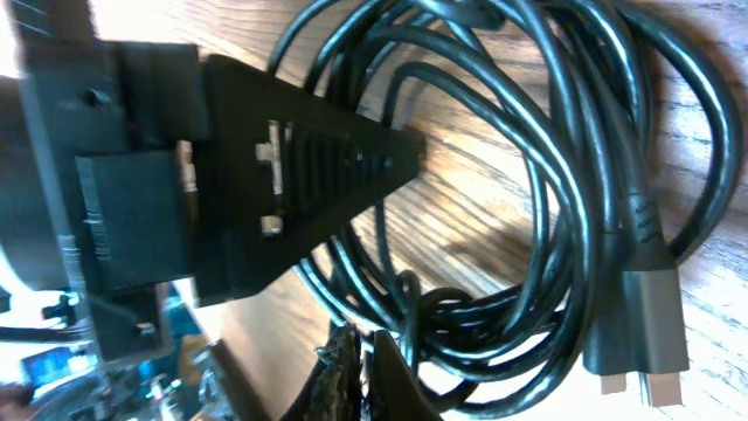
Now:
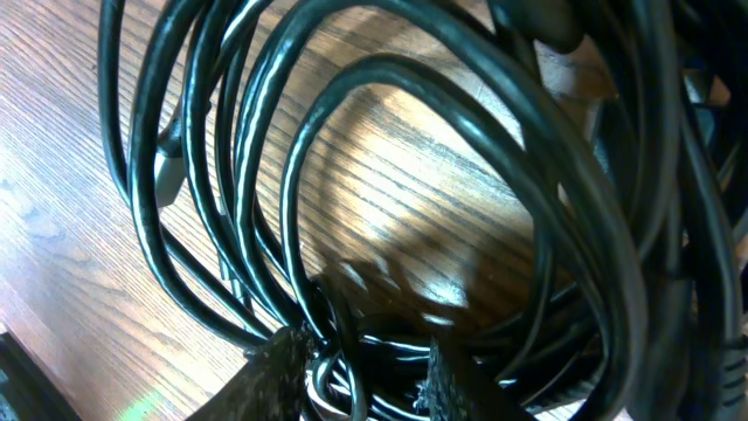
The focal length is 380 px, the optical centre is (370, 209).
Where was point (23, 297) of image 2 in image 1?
[234, 314]
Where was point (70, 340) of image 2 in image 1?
[265, 352]
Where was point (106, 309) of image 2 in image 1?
[296, 332]
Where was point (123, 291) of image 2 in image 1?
[310, 320]
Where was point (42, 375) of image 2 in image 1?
[242, 376]
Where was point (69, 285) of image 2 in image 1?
[269, 310]
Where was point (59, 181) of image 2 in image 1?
hidden
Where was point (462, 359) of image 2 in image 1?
on the gripper
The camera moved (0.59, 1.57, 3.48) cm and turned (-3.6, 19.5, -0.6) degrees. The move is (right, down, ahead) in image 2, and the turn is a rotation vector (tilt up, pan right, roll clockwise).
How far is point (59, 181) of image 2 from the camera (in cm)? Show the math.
Match in image 1: hidden, so can't triangulate
Estimated depth ~ 20.8 cm
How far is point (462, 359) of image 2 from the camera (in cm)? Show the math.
Match in image 1: it moves with the camera, so can't triangulate
Estimated depth ~ 7.5 cm
